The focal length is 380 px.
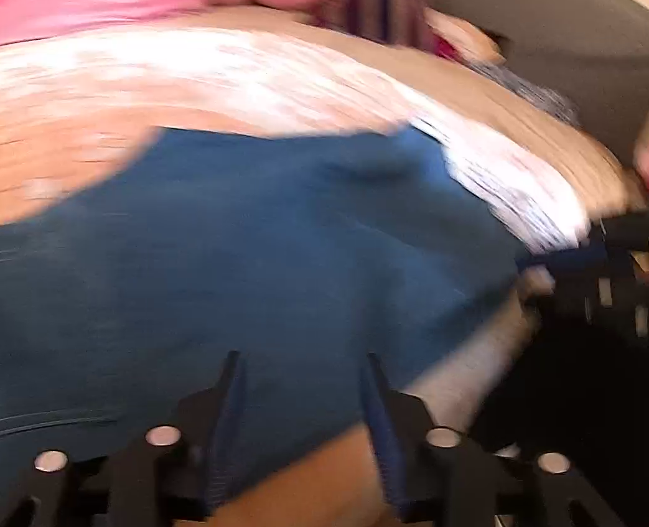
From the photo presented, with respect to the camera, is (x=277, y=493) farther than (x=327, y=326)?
No

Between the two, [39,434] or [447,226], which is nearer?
[39,434]

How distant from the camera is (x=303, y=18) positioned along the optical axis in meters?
1.01

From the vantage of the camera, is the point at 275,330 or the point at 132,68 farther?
the point at 132,68

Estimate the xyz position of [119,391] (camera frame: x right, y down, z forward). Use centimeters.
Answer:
(-7.9, 4.9, 12.6)

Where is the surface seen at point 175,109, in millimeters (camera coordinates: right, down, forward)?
(-145, -153, 334)

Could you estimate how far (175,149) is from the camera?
0.812 ft

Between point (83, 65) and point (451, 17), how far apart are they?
126.5cm

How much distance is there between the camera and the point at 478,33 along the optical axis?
1.14 metres

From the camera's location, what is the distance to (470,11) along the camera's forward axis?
1196 mm

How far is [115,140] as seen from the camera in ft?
0.89

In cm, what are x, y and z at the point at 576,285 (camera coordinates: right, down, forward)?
(14.2, 1.2, 18.0)

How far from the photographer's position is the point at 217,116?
34.1cm

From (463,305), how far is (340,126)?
0.24 metres

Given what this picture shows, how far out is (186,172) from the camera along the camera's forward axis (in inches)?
9.22

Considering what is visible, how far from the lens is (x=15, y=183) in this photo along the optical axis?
0.20 metres

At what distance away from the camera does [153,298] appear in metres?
0.16

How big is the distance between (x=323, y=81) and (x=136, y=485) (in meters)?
0.53

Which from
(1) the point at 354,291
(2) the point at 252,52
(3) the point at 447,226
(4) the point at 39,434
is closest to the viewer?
(4) the point at 39,434

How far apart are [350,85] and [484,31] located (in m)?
1.12

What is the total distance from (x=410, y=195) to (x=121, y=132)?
0.816 ft

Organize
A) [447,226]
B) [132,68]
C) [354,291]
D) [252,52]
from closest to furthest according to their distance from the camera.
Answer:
1. [354,291]
2. [447,226]
3. [132,68]
4. [252,52]

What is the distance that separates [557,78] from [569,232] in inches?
42.35
